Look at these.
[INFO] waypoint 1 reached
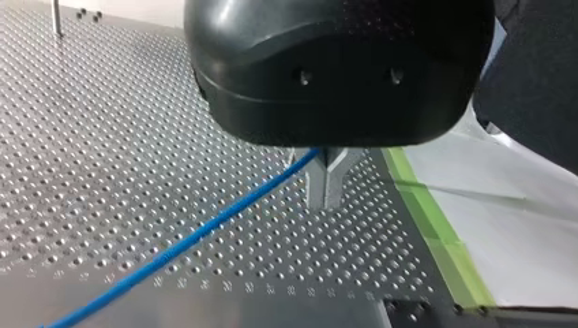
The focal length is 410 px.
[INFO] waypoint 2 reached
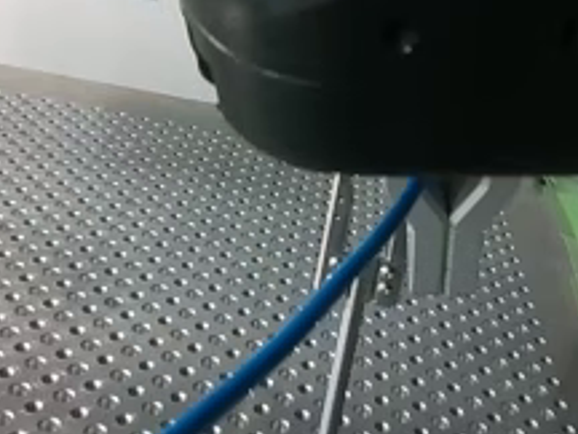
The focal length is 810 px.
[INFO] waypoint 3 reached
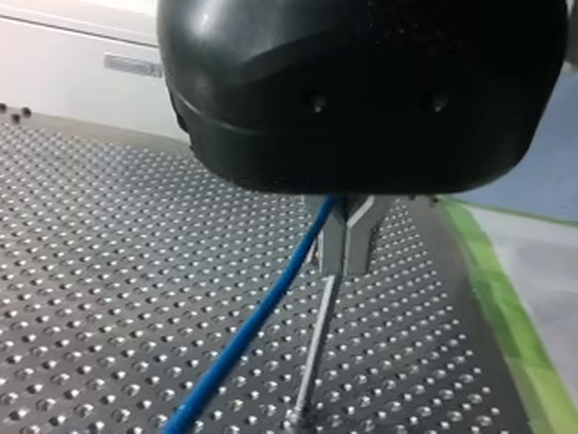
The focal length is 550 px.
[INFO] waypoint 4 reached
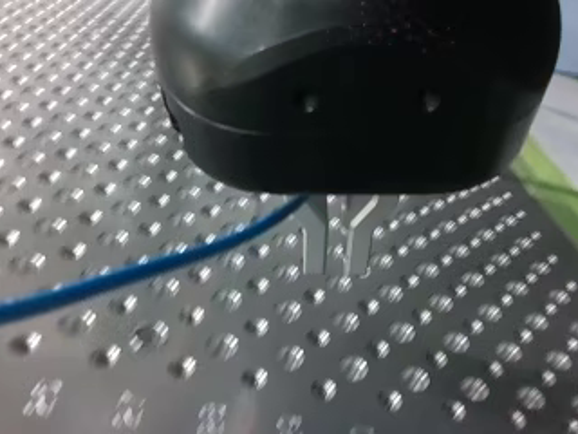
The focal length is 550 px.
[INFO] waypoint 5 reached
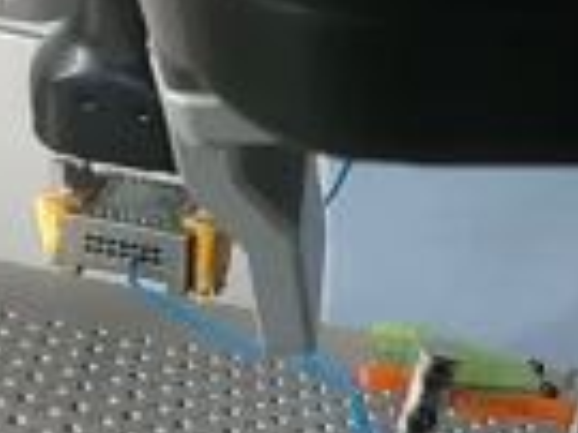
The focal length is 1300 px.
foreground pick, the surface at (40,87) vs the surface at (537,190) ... The surface at (40,87).
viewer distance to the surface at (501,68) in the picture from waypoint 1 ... 92.1 cm.
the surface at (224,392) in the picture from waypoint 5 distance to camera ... 56.5 cm.
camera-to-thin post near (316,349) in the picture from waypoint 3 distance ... 30.0 cm.
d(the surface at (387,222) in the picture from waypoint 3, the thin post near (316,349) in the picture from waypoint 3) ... 33.2 cm.
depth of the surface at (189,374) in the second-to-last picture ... 14.5 cm.
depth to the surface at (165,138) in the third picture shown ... 72.8 cm.
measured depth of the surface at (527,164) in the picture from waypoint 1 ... 76.5 cm.
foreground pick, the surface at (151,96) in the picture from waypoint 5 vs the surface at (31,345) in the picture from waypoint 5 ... The surface at (151,96) in the picture from waypoint 5.
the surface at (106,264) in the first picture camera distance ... 36.4 cm.
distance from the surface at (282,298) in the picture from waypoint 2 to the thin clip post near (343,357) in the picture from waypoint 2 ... 17.6 cm.
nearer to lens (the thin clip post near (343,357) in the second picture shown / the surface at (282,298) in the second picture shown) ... The thin clip post near (343,357) in the second picture shown.
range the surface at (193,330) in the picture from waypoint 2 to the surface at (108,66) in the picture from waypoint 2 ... 88.1 cm.
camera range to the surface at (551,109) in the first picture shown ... 80.4 cm.
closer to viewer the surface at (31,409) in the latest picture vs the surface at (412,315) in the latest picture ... The surface at (31,409) in the latest picture.
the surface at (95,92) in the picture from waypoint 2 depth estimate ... 74.2 cm.
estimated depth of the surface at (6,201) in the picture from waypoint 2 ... 54.7 cm.
